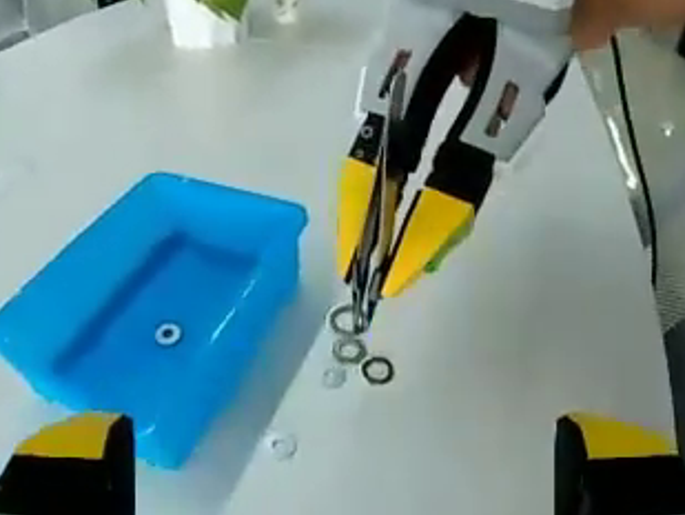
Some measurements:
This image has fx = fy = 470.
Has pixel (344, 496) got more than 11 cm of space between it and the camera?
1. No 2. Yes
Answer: 2
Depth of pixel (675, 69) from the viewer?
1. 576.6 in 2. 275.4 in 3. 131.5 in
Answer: 3
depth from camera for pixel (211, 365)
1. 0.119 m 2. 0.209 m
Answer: 2
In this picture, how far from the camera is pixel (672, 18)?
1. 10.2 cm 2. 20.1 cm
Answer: 2
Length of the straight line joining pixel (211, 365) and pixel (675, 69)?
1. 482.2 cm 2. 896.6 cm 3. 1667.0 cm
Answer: 1
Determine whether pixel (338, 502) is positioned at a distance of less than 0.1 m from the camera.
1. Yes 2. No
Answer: 2
